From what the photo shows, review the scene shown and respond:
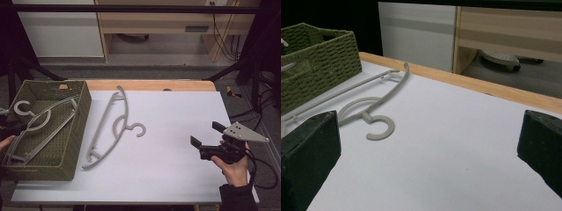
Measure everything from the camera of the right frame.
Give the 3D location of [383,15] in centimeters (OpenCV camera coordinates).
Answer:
(-33.2, -78.0, 163.2)

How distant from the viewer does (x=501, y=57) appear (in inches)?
69.81

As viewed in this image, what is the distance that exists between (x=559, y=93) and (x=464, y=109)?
142.0 centimetres

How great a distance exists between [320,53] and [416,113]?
0.909 feet

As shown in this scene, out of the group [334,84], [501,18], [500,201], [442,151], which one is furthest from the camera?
[501,18]

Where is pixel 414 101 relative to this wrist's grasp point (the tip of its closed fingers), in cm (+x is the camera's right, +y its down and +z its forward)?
(-1.9, -1.6, 33.1)

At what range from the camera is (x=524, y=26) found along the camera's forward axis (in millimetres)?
1242

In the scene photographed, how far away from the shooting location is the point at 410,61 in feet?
5.785

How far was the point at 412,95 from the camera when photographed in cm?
46.4

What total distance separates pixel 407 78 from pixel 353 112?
0.602 ft

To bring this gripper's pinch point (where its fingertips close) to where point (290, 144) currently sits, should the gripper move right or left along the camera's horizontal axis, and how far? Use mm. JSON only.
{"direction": "left", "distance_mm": 46}

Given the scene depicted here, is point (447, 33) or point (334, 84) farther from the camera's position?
point (447, 33)

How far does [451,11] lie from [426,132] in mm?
1265

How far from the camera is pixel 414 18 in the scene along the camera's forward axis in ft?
5.007

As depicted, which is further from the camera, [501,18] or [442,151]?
[501,18]

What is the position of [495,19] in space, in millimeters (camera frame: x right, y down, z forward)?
(496, -575, 1300)

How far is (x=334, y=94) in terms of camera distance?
0.458 meters

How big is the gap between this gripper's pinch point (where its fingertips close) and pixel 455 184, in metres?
0.202

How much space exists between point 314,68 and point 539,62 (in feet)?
6.701

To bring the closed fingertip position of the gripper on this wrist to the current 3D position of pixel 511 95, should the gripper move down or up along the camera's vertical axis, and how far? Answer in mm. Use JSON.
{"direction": "up", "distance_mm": 31}

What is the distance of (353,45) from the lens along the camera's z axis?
1.713 ft

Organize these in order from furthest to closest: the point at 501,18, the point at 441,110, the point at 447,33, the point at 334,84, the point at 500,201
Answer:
the point at 447,33, the point at 501,18, the point at 334,84, the point at 441,110, the point at 500,201

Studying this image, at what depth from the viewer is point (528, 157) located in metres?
0.091

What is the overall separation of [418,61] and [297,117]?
1.411 meters

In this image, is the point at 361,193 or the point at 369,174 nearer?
the point at 361,193

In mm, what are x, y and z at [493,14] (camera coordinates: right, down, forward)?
(475, -606, 1290)

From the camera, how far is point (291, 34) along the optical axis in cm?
60.1
